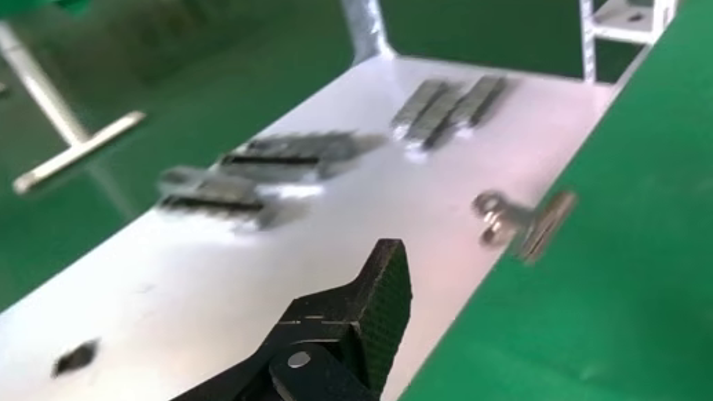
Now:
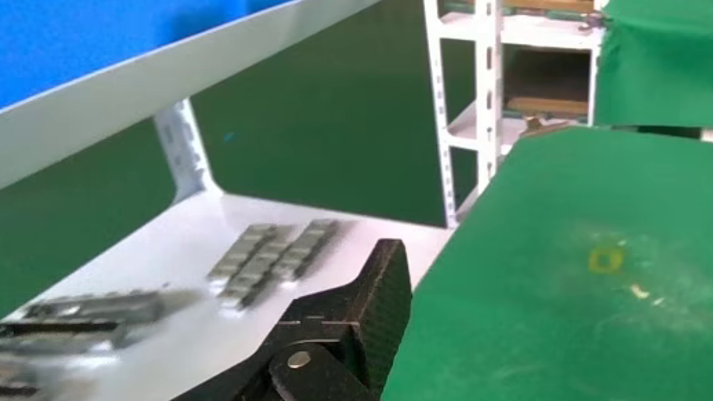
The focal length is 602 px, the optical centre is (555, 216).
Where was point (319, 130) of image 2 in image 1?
[461, 34]
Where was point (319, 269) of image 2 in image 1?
[492, 118]
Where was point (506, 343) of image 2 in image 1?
[706, 160]
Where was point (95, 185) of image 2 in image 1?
[269, 88]
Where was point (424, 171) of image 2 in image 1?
[564, 72]
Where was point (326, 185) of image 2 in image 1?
hidden
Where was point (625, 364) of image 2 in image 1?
out of view
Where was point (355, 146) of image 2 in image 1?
[496, 49]
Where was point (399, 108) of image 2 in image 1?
[537, 11]
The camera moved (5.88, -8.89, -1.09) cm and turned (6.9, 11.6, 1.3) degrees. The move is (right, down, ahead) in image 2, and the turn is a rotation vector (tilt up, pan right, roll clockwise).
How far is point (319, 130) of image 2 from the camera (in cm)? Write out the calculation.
In image 1: (461, 34)
Lens distortion: small
Corrected for the turn = (461, 34) rotated by (-6.9, -11.6, -1.3) degrees = (331, 107)
Shift in y = 107 − 130 = -23 px
Pixels from centre = 107 − 216 = -109 px
Depth = (focal length × move down − pixels from centre × move ahead) / shift = (602 × (-8.89) − (-109) × (-1.09)) / (-23) = (-5351.78 − 118.81) / (-23) = -5470.59 / (-23) = 237.9 cm
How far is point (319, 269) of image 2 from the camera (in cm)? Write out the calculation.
In image 1: (492, 118)
Lens distortion: small
Corrected for the turn = (492, 118) rotated by (-6.9, -11.6, -1.3) degrees = (364, 192)
Shift in y = 192 − 269 = -77 px
Pixels from centre = 192 − 216 = -24 px
Depth = (focal length × move down − pixels from centre × move ahead) / shift = (602 × (-8.89) − (-24) × (-1.09)) / (-77) = (-5351.78 − 26.16) / (-77) = -5377.94 / (-77) = 69.8 cm
